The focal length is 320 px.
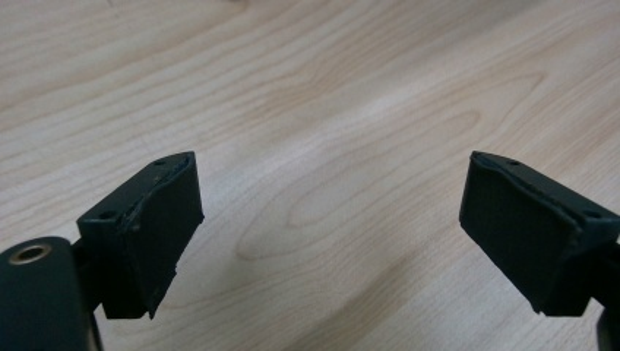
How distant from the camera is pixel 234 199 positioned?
0.132m

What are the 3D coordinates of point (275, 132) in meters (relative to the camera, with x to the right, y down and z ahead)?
(-0.016, -0.020, 0.146)

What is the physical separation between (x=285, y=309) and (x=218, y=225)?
0.042 meters

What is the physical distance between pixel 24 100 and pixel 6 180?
42 mm

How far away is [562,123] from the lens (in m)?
0.157

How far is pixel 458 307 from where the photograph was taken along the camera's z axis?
12.1cm

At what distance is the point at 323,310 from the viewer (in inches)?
4.62

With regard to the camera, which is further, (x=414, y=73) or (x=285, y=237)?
(x=414, y=73)

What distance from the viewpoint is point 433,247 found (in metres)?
0.129

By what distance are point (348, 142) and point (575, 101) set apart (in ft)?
0.404

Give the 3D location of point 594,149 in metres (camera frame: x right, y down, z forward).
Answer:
(0.136, -0.012, 0.151)

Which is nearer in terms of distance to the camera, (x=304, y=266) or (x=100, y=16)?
(x=304, y=266)

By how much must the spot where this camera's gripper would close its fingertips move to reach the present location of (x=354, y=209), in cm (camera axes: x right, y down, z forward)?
(0.9, 1.2, 2.1)

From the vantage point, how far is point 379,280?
0.403 ft

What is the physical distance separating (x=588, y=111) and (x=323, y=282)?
0.160m

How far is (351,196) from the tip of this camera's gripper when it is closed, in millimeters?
26

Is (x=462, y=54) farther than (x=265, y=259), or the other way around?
(x=462, y=54)

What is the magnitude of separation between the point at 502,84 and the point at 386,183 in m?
0.089

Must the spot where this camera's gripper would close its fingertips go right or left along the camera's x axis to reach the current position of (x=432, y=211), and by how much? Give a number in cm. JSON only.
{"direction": "right", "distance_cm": 4.2}

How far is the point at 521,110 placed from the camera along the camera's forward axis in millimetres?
159

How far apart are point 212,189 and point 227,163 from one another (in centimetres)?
1.3

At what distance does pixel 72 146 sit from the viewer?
140 mm

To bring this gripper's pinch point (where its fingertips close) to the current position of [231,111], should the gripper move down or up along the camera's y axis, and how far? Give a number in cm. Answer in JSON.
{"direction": "up", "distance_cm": 3.2}

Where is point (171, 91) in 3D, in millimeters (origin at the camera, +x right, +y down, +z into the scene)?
(-68, -41, 154)

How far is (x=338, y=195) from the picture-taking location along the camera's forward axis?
0.135 metres
